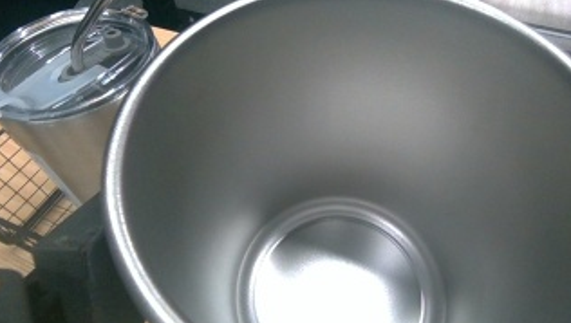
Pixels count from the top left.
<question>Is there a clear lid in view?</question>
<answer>Yes, a clear lid is on the container at the left.</answer>
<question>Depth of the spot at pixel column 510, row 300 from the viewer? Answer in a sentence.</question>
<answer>It's roughly 8.2 cm from the lens.</answer>
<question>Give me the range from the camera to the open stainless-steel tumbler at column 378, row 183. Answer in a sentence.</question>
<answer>I'd estimate 12.1 cm.</answer>
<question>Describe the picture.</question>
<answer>A close view looks down into an empty, shiny metal cup, with a lidded metal tumbler with a straw at the upper left.</answer>
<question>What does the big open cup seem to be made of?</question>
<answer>It seems to be made of stainless steel.</answer>
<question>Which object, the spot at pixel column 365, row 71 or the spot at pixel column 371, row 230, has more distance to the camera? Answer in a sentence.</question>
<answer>The farther one is the spot at pixel column 371, row 230.</answer>
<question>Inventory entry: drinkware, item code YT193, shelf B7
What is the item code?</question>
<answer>YT193</answer>
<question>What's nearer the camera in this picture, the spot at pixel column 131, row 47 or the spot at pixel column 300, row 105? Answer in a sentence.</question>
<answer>It's the spot at pixel column 300, row 105.</answer>
